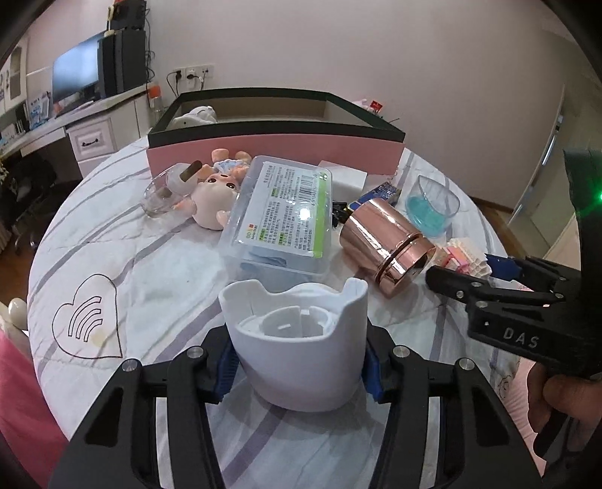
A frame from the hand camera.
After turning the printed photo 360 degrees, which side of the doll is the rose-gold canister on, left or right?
right
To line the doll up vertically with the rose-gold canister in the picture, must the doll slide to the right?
yes
